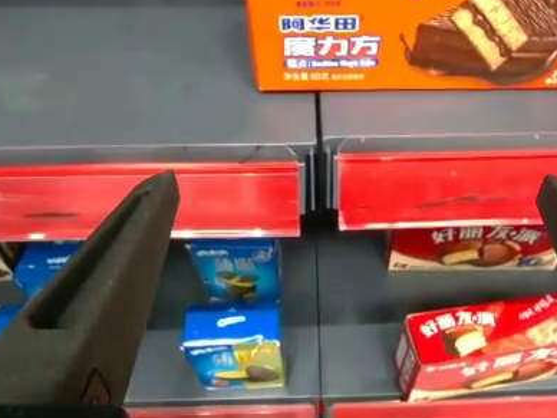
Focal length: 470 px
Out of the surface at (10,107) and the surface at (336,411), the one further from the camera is the surface at (336,411).
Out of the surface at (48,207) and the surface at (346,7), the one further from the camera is the surface at (48,207).
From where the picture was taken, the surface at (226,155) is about 0.243 m away.
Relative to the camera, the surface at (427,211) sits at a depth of 0.239 m.
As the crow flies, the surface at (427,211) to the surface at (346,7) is 0.109 m.
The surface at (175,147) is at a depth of 0.244 m.
